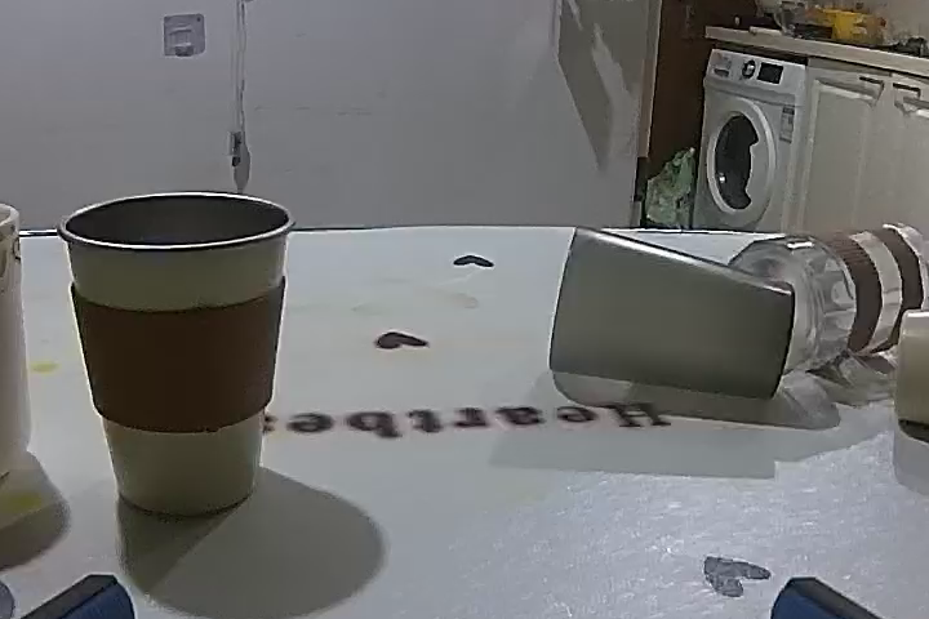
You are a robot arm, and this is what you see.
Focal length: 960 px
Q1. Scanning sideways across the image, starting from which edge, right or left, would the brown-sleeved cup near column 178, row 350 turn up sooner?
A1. left

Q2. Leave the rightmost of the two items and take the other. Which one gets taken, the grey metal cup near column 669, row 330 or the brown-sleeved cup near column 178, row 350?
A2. the brown-sleeved cup

